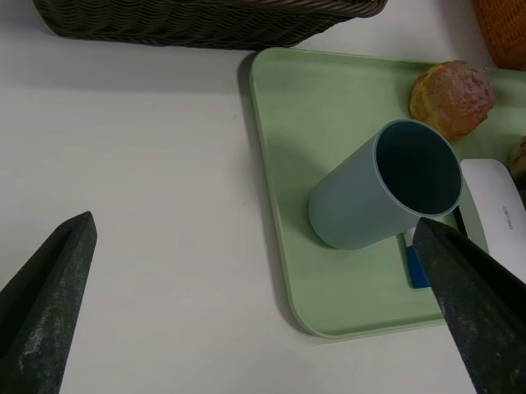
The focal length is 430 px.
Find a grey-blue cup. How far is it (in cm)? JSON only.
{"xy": [390, 203], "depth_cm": 27.4}
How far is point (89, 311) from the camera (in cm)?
29.9
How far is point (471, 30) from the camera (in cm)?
51.4
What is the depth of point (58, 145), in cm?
32.7
